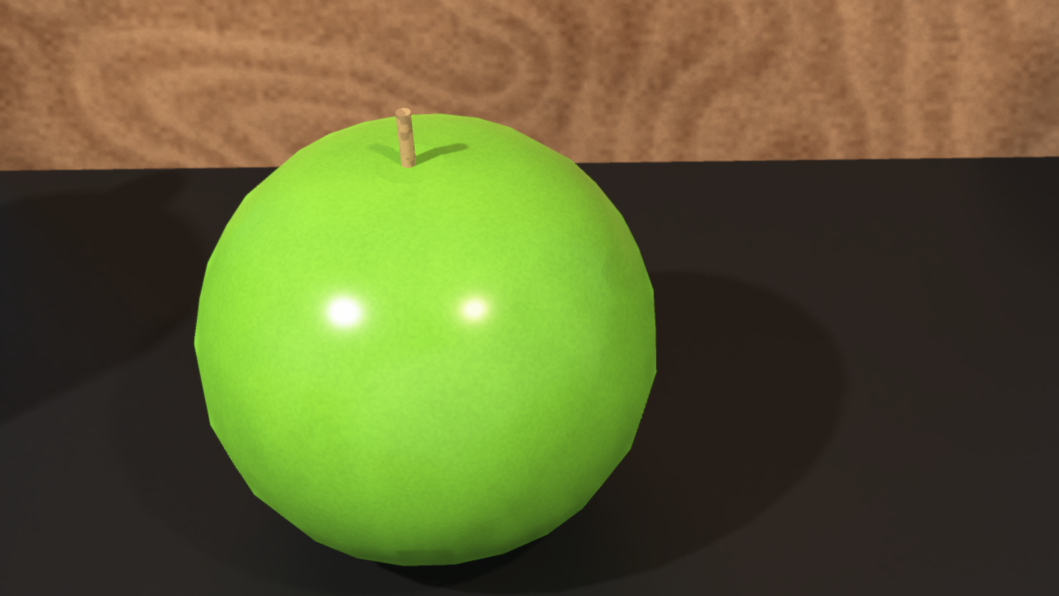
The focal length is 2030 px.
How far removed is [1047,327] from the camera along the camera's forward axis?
1.354 ft

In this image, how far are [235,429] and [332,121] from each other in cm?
14.1

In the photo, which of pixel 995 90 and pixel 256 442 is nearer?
pixel 256 442

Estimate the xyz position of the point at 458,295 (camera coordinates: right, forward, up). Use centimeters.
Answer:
(-1.1, 32.2, 0.0)

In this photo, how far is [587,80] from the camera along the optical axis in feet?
1.491

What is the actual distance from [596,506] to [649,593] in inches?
0.96

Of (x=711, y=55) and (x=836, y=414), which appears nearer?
(x=836, y=414)

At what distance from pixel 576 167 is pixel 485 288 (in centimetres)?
4.2

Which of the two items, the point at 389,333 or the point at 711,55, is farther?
the point at 711,55

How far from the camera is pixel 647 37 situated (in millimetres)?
447

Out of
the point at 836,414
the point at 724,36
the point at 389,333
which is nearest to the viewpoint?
the point at 389,333

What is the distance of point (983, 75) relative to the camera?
1.470ft

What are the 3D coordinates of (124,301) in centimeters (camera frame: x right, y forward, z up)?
(-8.7, 43.6, -0.1)

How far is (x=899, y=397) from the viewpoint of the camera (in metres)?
0.398

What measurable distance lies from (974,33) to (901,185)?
0.123ft

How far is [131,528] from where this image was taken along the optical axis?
1.249ft

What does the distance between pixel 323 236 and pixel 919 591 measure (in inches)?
4.83

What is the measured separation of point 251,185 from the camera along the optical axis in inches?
18.43

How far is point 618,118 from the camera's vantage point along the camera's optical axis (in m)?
0.460

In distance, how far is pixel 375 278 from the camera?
0.323m

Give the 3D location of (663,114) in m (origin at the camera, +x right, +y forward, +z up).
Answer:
(0.030, 0.459, 0.042)

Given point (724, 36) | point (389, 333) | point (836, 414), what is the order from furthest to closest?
point (724, 36) > point (836, 414) > point (389, 333)

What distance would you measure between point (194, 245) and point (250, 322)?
0.408 feet
